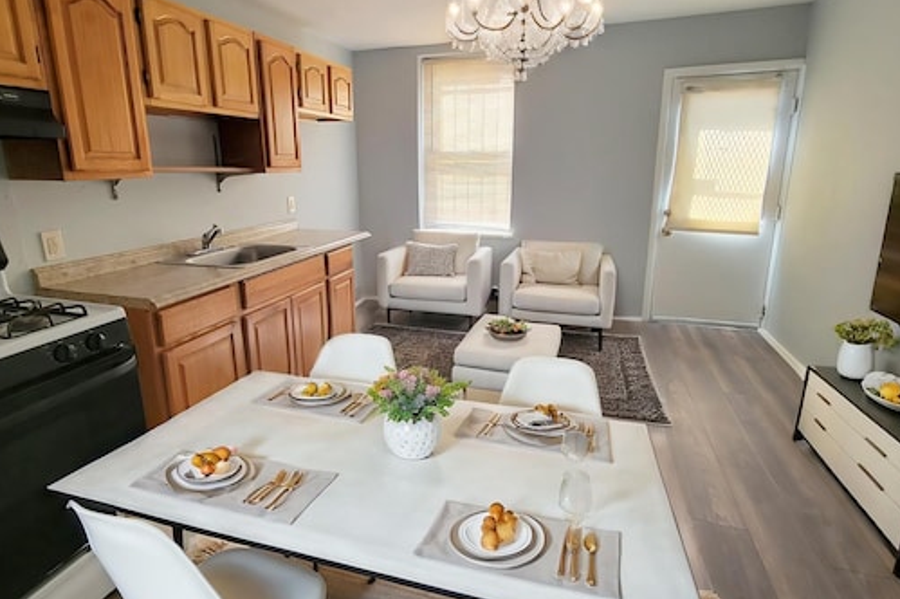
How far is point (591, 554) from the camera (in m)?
0.946
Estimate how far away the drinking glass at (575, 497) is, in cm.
98.8
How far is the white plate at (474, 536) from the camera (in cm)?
96.6
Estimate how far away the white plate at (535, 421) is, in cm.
139.8
